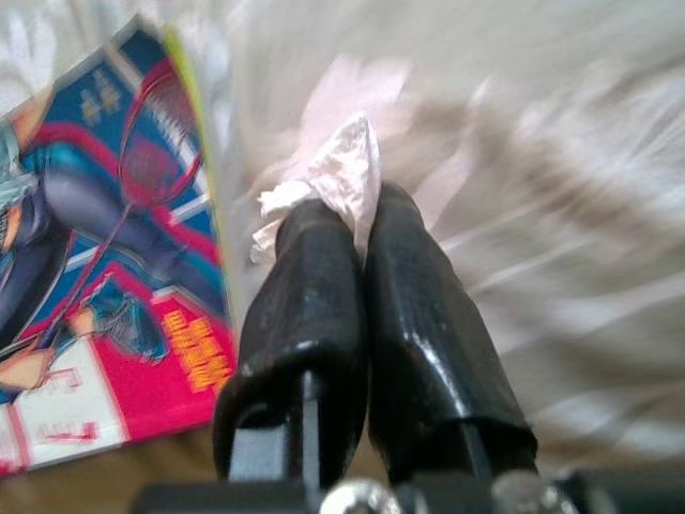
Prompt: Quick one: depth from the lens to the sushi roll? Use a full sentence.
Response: I can't spot any sushi roll.

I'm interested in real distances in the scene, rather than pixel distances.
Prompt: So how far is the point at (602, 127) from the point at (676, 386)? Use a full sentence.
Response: As the crow flies, the point at (602, 127) to the point at (676, 386) is 0.071 m.

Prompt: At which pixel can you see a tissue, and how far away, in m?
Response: (331, 177), 0.096 m

